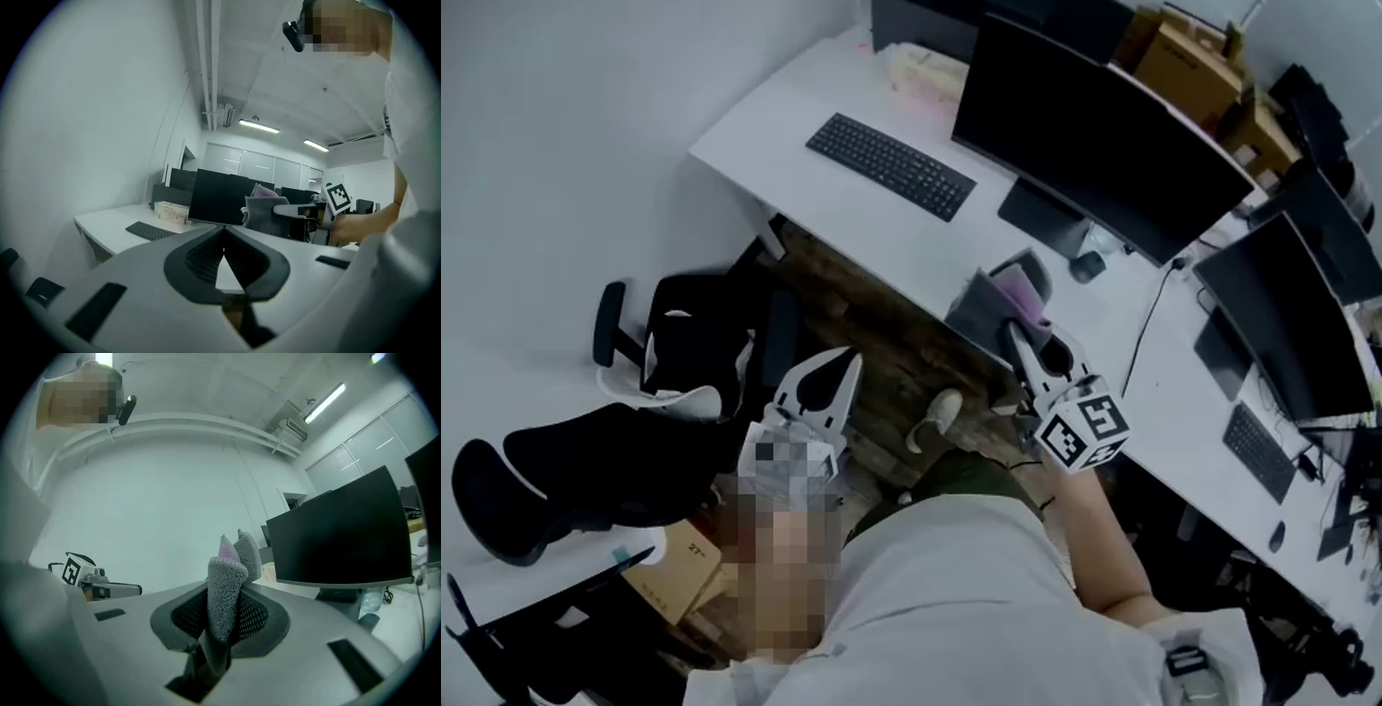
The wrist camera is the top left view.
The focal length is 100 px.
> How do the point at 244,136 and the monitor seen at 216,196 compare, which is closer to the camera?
The monitor seen at 216,196 is closer to the camera.
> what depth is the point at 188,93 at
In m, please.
Maybe 1.608 m.
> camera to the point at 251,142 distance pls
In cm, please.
About 338.3 cm.
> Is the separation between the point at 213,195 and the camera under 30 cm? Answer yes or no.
No
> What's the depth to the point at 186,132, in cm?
It's 203.6 cm away.
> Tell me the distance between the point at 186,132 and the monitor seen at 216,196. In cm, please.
~190.0 cm
